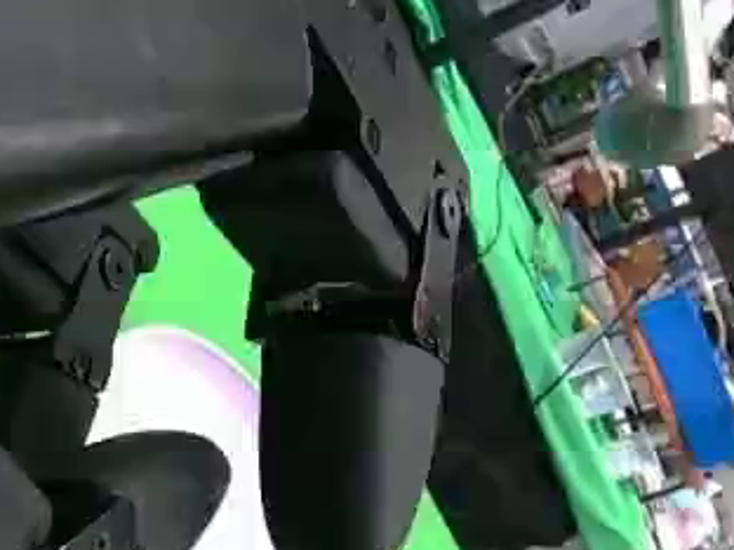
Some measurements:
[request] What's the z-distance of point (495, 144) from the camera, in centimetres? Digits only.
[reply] 126.9
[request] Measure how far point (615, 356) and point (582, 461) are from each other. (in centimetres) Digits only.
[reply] 15.7
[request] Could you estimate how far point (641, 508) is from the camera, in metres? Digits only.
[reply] 1.215
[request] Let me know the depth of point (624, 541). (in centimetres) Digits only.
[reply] 110.0
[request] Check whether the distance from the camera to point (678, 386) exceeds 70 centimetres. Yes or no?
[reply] yes
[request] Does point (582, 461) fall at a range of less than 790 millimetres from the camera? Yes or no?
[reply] no
